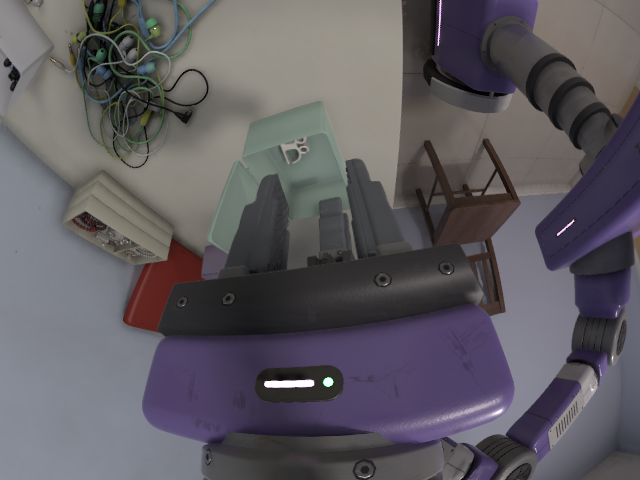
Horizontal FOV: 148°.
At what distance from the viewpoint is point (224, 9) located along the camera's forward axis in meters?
0.134

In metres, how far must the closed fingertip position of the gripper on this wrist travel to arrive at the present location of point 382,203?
0.059

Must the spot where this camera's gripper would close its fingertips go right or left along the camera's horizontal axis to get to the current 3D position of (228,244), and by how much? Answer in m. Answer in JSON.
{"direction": "left", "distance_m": 0.085}

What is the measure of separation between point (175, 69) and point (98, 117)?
13.7 centimetres

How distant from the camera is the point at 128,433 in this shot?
29.2 cm

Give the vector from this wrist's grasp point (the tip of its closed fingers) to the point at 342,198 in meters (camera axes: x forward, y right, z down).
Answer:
(0.188, 0.034, -0.024)

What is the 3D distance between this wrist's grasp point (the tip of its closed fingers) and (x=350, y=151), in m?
0.184

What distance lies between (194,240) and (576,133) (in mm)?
832

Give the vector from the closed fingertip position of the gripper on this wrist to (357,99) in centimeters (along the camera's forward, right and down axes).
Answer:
(8.6, 4.3, -11.8)

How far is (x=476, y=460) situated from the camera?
17.9cm

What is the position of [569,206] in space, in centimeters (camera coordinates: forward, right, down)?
(25.1, 40.0, -5.4)

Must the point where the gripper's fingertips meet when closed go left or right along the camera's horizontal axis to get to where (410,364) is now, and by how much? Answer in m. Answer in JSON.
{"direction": "right", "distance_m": 0.021}

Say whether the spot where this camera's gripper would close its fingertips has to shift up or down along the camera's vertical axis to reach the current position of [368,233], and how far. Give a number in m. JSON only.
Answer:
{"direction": "down", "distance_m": 0.031}

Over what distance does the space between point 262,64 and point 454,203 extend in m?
1.066

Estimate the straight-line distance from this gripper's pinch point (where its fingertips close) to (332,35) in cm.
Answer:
15.1

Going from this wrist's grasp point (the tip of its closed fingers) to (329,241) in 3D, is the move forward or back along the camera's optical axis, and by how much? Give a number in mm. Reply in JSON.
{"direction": "forward", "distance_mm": 133}

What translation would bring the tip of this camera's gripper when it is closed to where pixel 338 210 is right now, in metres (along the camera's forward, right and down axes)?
(0.152, 0.025, -0.003)

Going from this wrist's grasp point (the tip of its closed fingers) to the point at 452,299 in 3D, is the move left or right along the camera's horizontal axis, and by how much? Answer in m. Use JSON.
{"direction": "right", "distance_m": 0.035}

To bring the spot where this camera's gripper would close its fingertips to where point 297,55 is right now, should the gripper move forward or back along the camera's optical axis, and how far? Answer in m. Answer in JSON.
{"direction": "forward", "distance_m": 0.037}

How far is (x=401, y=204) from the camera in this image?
163.5 cm
